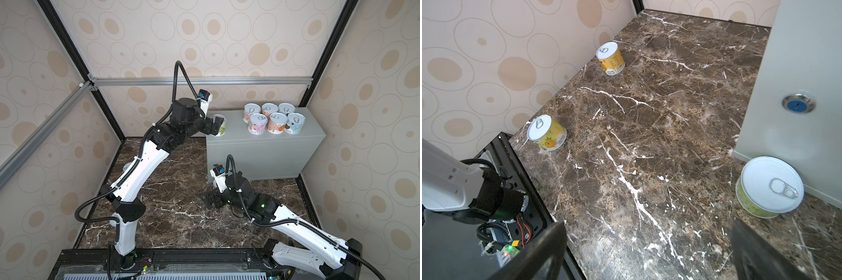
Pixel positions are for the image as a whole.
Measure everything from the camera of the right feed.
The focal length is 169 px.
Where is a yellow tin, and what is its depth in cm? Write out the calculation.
Pixel: (610, 58)
Edge pixels: (600, 63), (621, 54)
Size in pixels = √((621 − 600)² + (63 − 54)²) = 23 px
Actual size ≈ 7.0 cm
Distance from the camera = focal length × actual size / size in pixels = 169 × 7.0 / 23 = 51.4 cm
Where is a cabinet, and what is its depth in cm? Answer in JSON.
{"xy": [824, 62], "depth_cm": 13.2}
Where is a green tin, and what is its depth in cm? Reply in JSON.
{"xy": [770, 187], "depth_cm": 24.1}
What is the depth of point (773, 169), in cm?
25.0
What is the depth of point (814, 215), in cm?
25.9
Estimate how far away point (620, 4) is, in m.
0.714
